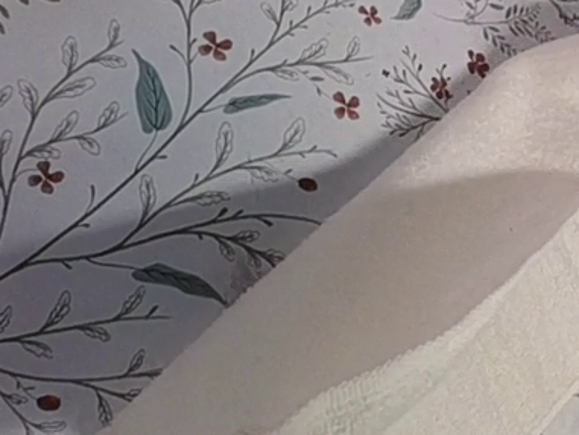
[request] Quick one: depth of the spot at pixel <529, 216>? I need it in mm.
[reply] 224mm.
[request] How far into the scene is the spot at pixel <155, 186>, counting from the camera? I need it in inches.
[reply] 7.3in.
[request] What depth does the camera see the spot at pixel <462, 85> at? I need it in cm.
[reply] 25.3cm.
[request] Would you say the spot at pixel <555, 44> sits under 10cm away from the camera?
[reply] Nope.
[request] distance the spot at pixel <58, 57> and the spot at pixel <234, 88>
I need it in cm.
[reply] 7.2cm.
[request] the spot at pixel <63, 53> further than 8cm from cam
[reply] Yep.
